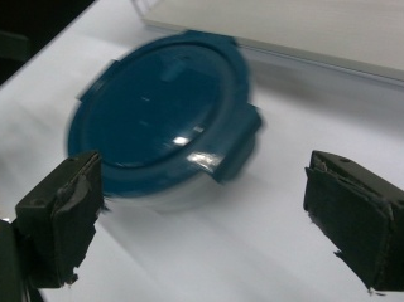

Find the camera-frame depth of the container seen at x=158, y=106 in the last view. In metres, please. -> about 0.189 m
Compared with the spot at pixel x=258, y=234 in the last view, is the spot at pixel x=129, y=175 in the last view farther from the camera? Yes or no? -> no
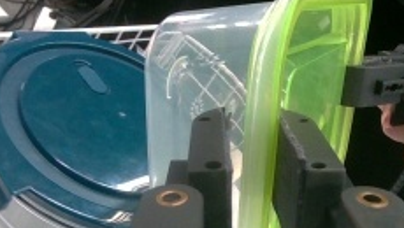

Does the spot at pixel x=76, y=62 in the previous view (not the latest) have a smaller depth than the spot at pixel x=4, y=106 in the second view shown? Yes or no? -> no
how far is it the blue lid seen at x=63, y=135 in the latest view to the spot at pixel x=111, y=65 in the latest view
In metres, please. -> about 0.077 m
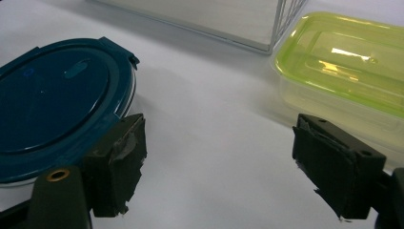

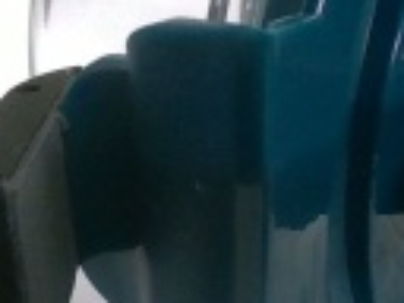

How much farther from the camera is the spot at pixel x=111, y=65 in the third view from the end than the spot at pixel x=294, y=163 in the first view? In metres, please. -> 0.045 m
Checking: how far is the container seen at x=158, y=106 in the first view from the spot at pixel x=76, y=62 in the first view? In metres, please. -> about 0.286 m
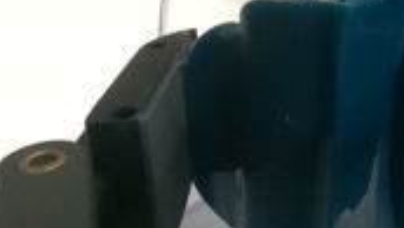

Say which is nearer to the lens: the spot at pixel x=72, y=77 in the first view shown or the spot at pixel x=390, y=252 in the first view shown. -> the spot at pixel x=390, y=252 in the first view shown
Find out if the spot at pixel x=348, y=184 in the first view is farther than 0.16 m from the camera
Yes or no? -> no
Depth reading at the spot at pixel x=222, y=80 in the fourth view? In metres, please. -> about 0.082 m
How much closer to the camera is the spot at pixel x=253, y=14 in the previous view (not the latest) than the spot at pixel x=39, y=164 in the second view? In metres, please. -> 0.088 m
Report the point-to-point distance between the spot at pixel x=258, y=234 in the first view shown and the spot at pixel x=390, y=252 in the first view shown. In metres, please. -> about 0.131 m
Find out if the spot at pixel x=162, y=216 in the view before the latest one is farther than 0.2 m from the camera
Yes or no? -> no
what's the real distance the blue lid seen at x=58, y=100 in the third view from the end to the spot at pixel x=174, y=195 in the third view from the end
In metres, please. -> about 0.124 m
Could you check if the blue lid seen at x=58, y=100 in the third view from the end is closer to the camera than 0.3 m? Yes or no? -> yes
